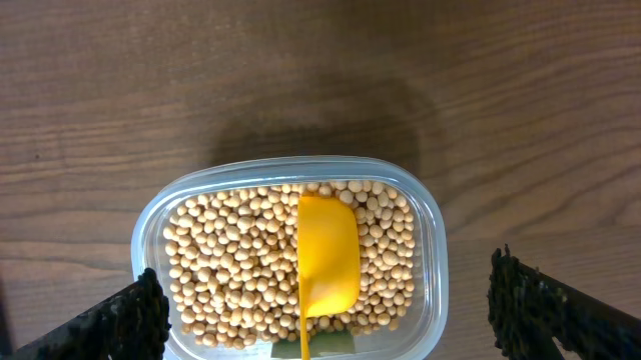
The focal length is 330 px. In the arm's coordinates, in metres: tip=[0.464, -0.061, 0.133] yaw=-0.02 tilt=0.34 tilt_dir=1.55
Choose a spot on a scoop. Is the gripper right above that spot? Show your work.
Scoop: at (328, 234)
Where the gripper would land: (317, 235)
Offset right in the image ≈ 0.005 m
Offset up in the image ≈ 0.000 m
Image right, in the arm's axes = (cos(yaw), sin(yaw)) = (cos(-0.02), sin(-0.02)) = (1.000, -0.020)
Image up, in the arm's axes = (-sin(yaw), cos(yaw)) = (0.020, 1.000)
Move = offset right × image right + offset up × image up = 0.005 × (1.000, -0.020) + 0.000 × (0.020, 1.000) = (0.005, 0.000) m
Goal = tip + move = (0.464, -0.061) + (0.005, 0.000) = (0.469, -0.061) m
Length of the move = √(0.005² + 0.000²) = 0.005 m
Lined up (within 0.02 m)? 0.005 < 0.02, so yes
